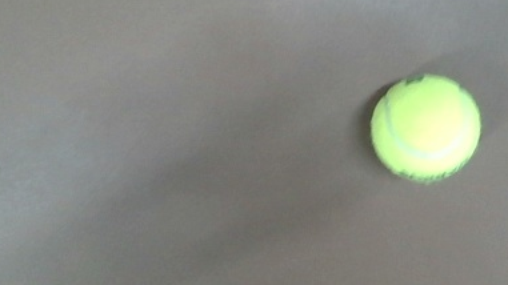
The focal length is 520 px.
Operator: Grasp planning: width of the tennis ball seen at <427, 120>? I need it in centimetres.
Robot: roughly 6.3 cm
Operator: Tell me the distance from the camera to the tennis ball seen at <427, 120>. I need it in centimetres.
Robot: roughly 30.2 cm
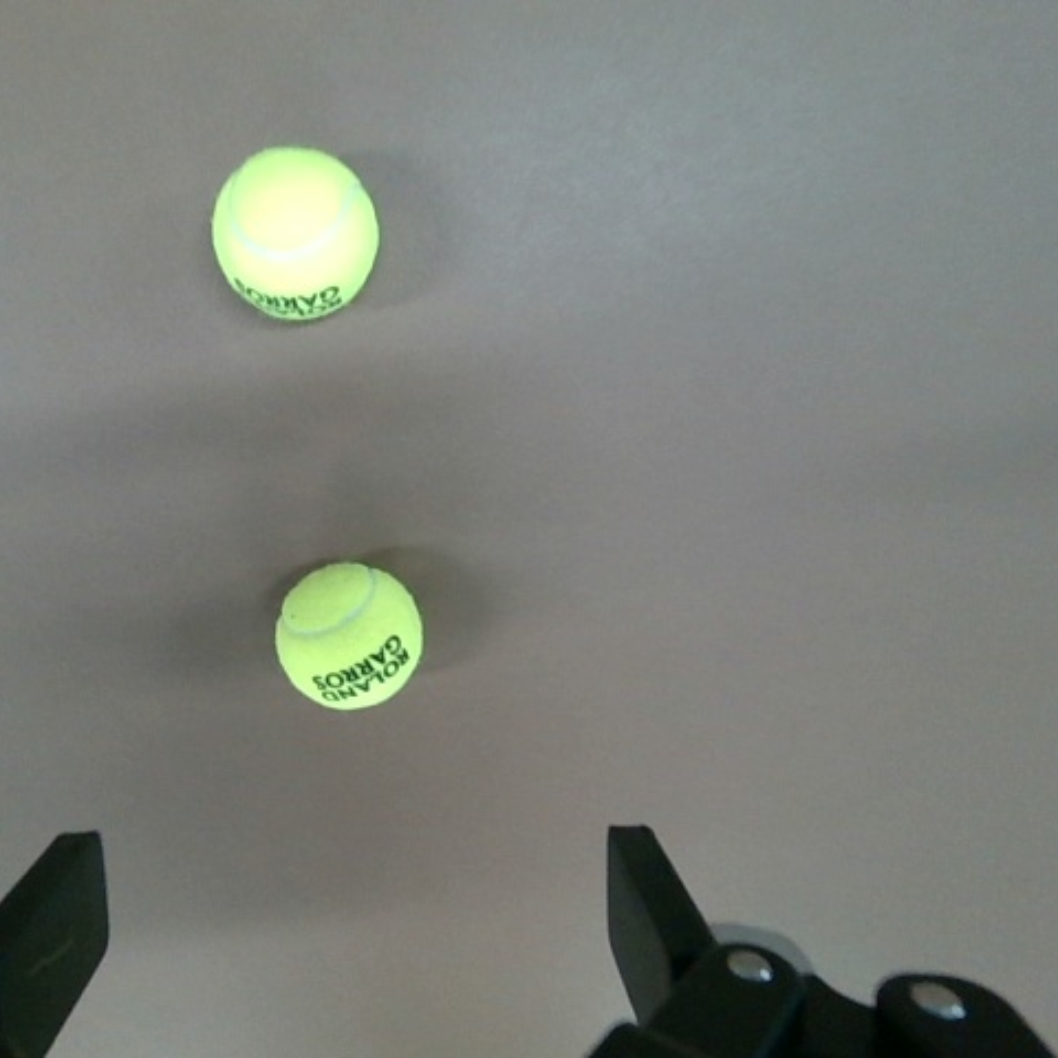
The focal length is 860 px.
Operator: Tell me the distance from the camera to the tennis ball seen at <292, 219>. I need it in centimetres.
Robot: roughly 32.4 cm
